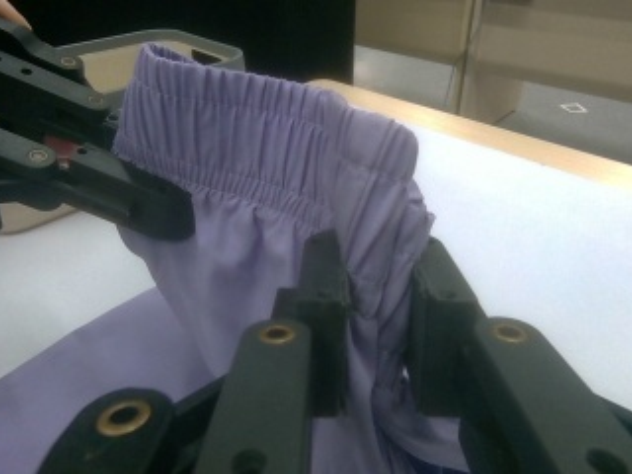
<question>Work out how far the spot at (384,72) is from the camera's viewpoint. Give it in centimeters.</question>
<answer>267.7cm from the camera.</answer>
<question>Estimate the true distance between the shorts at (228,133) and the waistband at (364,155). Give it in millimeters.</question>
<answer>It comes to 47mm.</answer>
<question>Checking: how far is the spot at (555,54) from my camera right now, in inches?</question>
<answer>Depth: 56.1in.</answer>
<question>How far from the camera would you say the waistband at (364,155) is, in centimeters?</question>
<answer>9.0cm.</answer>
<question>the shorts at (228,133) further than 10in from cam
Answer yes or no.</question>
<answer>No</answer>
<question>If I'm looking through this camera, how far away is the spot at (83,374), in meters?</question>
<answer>0.240m, roughly.</answer>
